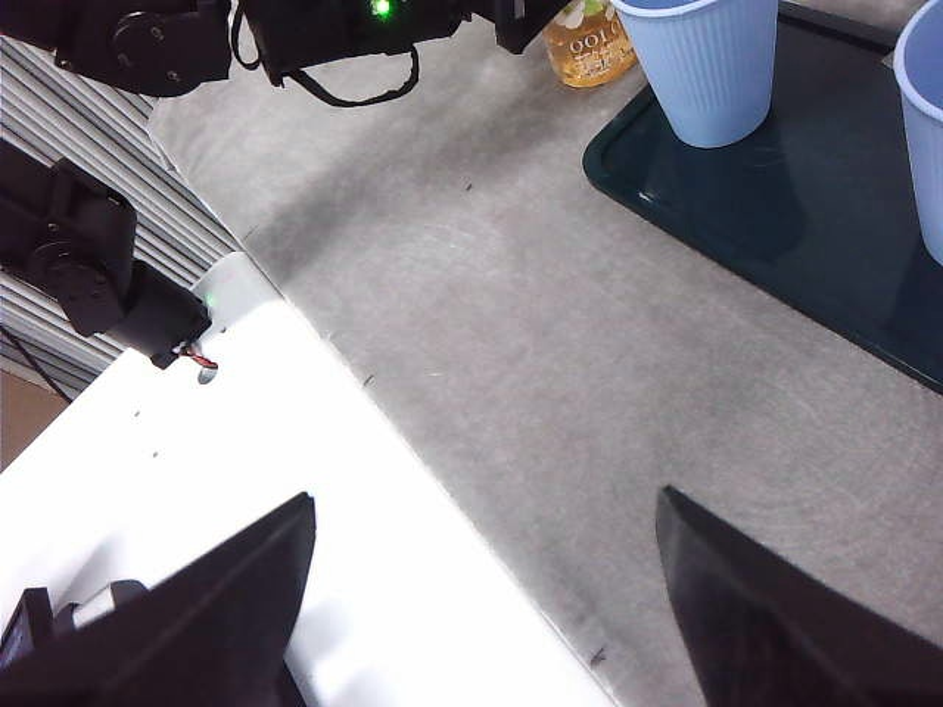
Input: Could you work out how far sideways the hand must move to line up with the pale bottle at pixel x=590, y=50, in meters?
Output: Right 0.070 meters.
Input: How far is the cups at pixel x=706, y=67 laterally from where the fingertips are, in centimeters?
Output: Right 11.1 centimeters.
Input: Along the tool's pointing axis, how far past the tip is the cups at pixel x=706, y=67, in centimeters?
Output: 25.8 centimeters.
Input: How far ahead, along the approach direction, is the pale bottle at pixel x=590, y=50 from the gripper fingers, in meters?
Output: 0.374 meters.
